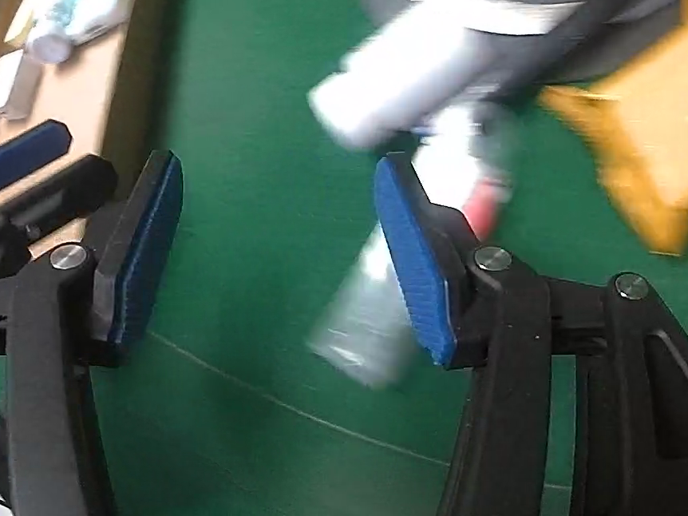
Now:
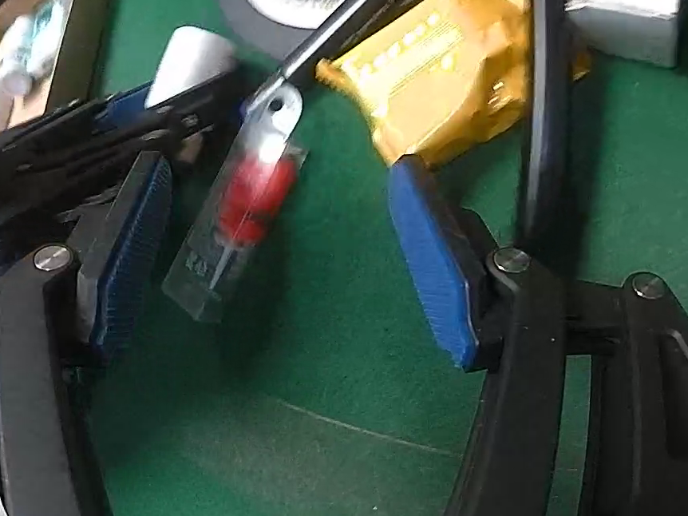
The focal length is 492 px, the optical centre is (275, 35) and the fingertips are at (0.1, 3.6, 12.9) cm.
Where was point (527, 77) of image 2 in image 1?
out of view
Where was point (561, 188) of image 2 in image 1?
out of view
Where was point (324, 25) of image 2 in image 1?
[535, 39]
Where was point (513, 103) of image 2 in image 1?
out of view
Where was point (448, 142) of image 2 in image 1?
out of view
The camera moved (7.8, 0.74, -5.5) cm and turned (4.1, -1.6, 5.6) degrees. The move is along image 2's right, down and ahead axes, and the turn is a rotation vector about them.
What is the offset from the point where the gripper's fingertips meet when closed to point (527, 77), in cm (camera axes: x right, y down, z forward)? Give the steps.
In image 1: out of view, so can't triangulate
Depth by eye ≈ 13.6 cm
Right of the camera ≈ 7.7 cm
Down from the camera ≈ 1.3 cm
From the fingertips = (right, down, depth) - fingertips = (7.7, 1.3, 13.6) - (0.1, 3.6, 12.9) = (7.6, -2.3, 0.7) cm
Between the fingers? no
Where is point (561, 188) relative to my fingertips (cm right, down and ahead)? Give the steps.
In image 1: out of view, so can't triangulate
Depth by eye ≈ 11.8 cm
Right of the camera ≈ 8.1 cm
Down from the camera ≈ 4.4 cm
From the fingertips = (right, down, depth) - fingertips = (8.1, 4.4, 11.8) - (0.1, 3.6, 12.9) = (8.0, 0.8, -1.1) cm
Between the fingers? no
